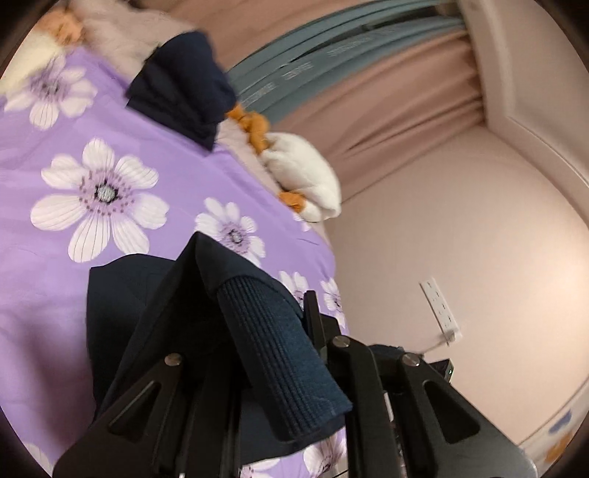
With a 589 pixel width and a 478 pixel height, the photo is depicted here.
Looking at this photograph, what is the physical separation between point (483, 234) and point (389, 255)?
2.206 ft

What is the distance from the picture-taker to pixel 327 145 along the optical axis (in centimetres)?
143.3

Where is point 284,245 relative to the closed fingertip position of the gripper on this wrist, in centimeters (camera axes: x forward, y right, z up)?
(65.3, -4.1, 1.6)

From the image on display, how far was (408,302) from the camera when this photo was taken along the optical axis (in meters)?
1.16

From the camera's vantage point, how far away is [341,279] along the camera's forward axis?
1.49 m

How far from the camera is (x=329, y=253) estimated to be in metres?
1.05

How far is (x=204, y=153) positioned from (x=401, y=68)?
1.36m

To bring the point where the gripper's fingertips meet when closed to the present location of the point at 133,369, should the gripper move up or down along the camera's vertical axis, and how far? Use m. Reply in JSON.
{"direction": "down", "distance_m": 0.019}

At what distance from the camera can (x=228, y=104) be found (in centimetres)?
52.3

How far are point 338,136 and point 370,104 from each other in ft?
1.05

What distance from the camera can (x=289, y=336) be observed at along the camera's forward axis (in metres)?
0.07

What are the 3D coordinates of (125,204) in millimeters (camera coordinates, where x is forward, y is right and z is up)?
(285, -274, 57)

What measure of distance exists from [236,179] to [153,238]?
39.6cm

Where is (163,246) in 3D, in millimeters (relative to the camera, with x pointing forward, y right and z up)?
(329, -218, -11)

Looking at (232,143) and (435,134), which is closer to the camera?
(232,143)

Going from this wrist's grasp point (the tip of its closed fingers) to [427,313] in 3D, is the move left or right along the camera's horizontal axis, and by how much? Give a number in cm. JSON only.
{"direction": "right", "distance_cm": 73.7}

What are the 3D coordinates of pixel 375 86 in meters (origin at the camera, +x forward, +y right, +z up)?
(1.128, 0.506, 0.978)

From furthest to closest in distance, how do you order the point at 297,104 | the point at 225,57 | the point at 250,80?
the point at 297,104
the point at 250,80
the point at 225,57

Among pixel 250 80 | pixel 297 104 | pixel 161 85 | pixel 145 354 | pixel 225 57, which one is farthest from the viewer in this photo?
pixel 297 104

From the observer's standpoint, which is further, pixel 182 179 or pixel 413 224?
pixel 413 224

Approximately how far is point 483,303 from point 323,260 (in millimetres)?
959

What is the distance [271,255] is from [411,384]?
2.060 feet

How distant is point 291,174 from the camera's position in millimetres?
875

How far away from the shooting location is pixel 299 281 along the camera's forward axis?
0.74m

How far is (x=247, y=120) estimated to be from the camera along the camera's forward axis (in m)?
0.88

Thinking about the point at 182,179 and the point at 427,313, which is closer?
the point at 182,179

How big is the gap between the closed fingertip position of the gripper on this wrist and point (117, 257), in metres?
0.27
